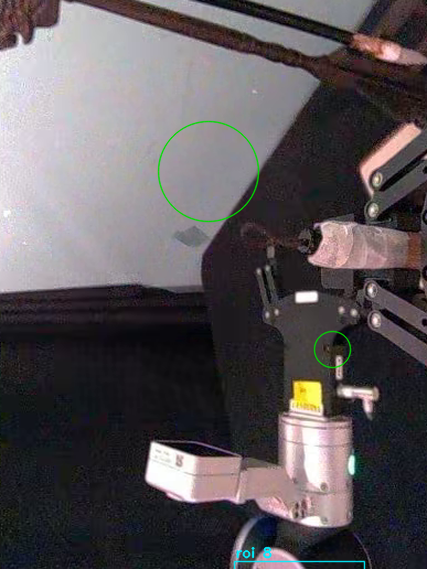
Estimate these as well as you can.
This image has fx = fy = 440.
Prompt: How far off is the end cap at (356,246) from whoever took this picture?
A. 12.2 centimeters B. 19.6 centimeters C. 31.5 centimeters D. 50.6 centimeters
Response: A. 12.2 centimeters

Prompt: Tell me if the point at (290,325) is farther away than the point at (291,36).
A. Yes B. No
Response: B. No

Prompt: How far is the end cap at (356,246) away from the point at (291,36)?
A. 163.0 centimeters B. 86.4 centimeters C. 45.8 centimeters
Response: C. 45.8 centimeters

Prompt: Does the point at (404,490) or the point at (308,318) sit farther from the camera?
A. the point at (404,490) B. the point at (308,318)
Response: A. the point at (404,490)

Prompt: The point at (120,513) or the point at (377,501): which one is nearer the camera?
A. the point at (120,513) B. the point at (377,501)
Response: B. the point at (377,501)

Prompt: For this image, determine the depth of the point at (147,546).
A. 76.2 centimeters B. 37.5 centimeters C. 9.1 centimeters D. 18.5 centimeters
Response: A. 76.2 centimeters

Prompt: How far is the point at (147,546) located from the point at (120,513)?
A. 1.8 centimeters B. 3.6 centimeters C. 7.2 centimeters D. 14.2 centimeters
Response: C. 7.2 centimeters

